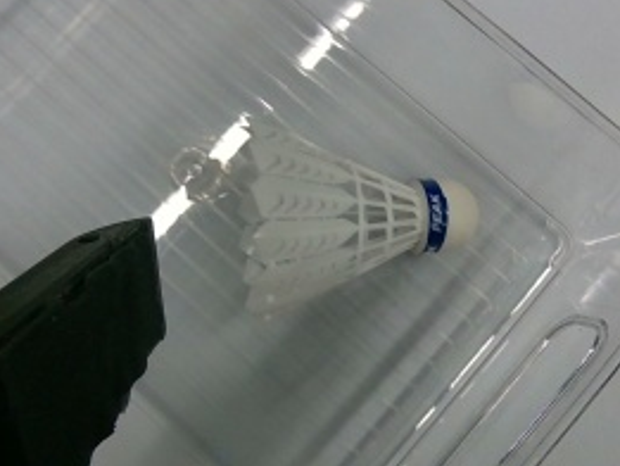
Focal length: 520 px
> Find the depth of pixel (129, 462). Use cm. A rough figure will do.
20 cm or so.
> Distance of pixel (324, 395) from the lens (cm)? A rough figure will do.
It's roughly 19 cm from the lens.
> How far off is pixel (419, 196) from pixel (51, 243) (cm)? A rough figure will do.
Approximately 14 cm.
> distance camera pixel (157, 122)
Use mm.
Close to 206 mm.
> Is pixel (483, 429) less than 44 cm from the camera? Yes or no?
yes
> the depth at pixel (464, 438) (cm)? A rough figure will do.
Roughly 19 cm from the viewpoint.
